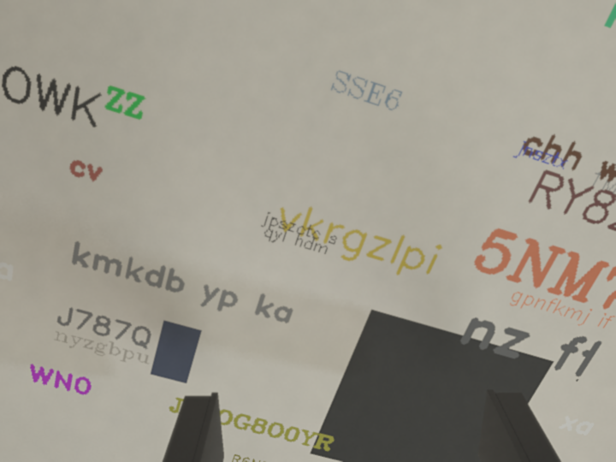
- tool tip to the sheet of paper at x=305, y=225: 2.0 inches.
- the spot at pixel x=287, y=439 lateral offset relative to the gripper: Left by 0.7 inches.
- the spot at pixel x=118, y=57 horizontal side vs hand: Left.
